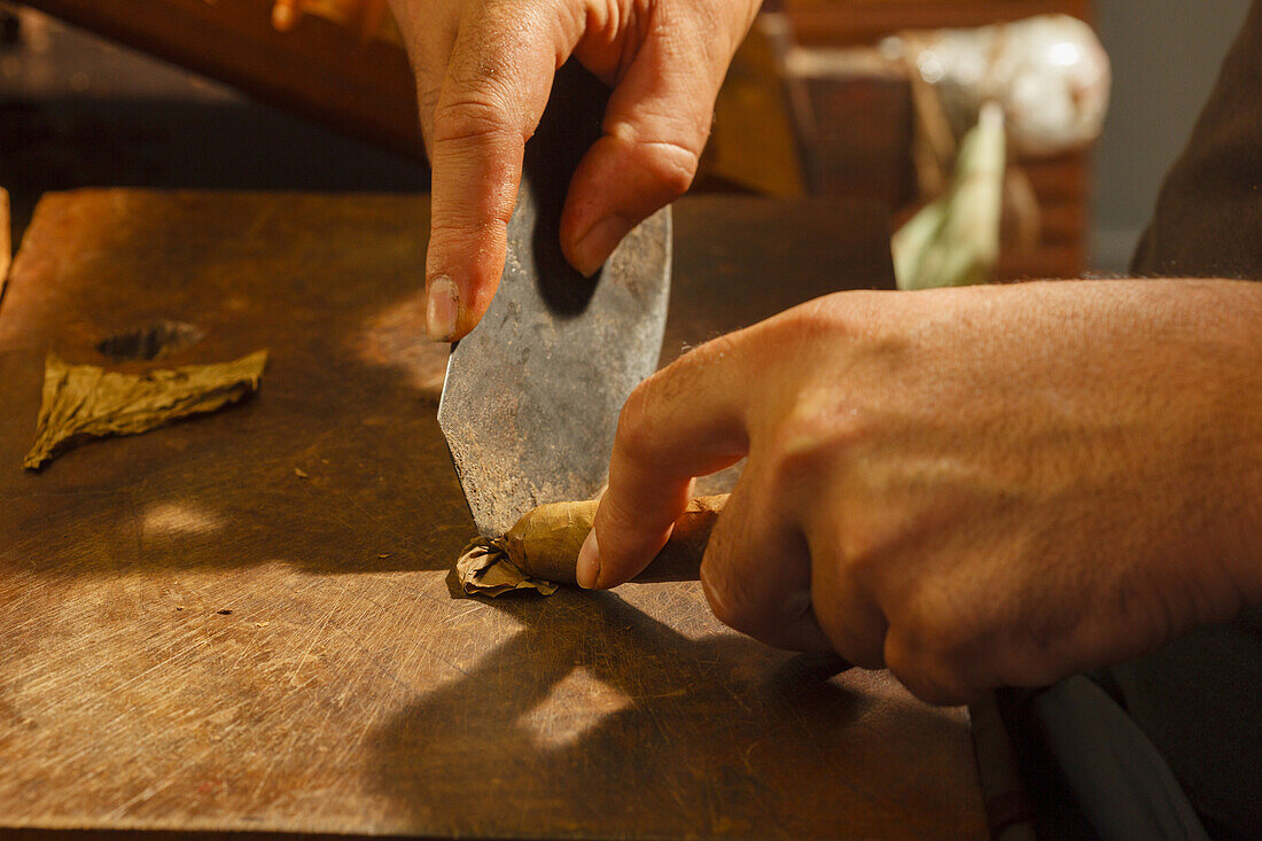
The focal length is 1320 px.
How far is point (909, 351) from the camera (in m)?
0.249
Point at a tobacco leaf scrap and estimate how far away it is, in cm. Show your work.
Location: (131, 400)
Edge pixels: (38, 421), (265, 365)
Size in the image = √((265 − 38)² + (421 − 365)²) = 234 px
Real size ≈ 6.6 cm
Distance from the camera = focal length × real size / size in the image = 1320 × 6.6 / 234 = 37.2 cm
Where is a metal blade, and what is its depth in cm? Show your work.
Location: (552, 339)
Edge pixels: (503, 531), (605, 88)
Size in the image = √((605 − 503)² + (531 − 88)²) = 455 px
Real size ≈ 11.9 cm
Distance from the camera = focal length × real size / size in the image = 1320 × 11.9 / 455 = 34.5 cm
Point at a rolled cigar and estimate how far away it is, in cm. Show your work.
Location: (571, 527)
Edge pixels: (496, 542), (708, 539)
Size in the image = √((708 − 496)² + (542 − 539)²) = 212 px
Real size ≈ 4.9 cm
Distance from the camera = focal length × real size / size in the image = 1320 × 4.9 / 212 = 30.5 cm
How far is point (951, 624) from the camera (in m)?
0.237
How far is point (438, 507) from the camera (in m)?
0.339
